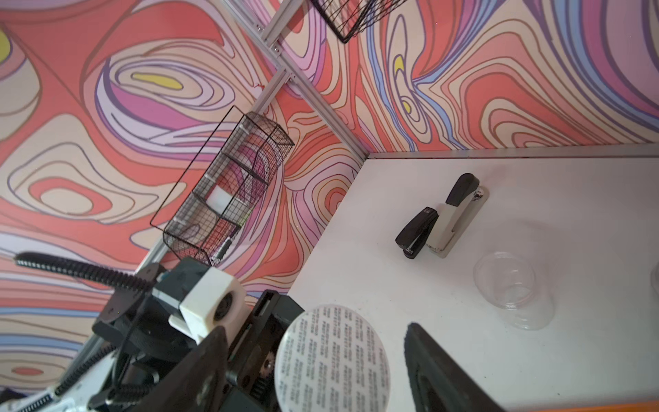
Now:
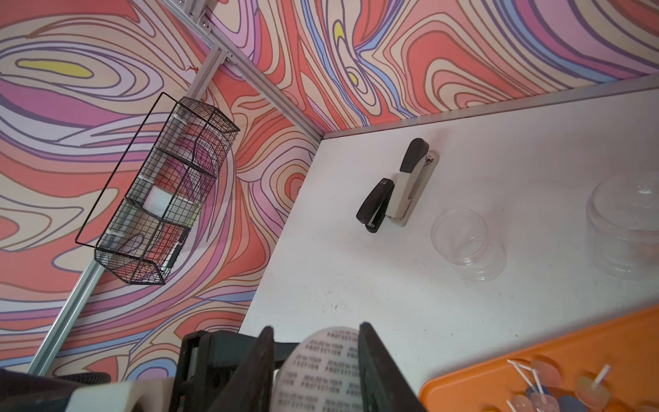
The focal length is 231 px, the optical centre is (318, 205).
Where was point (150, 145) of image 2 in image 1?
[218, 149]
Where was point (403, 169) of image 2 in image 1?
[449, 202]
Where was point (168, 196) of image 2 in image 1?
[228, 196]
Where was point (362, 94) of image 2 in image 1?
[414, 122]
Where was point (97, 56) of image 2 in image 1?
[188, 72]
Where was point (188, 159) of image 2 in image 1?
[247, 165]
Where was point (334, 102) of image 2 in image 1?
[384, 126]
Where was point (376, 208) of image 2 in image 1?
[416, 235]
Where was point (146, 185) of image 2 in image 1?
[209, 183]
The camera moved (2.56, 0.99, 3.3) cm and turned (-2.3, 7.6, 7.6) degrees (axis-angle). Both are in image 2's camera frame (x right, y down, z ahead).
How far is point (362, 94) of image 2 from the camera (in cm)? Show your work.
Match in image 1: (414, 122)
Lens distortion: small, but non-square pixels can throw off triangulation
Depth by eye ~ 57.9 cm
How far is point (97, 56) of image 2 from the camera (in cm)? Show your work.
Match in image 1: (188, 72)
Lens distortion: small, but non-square pixels can throw off triangulation
Depth by eye ~ 48.8 cm
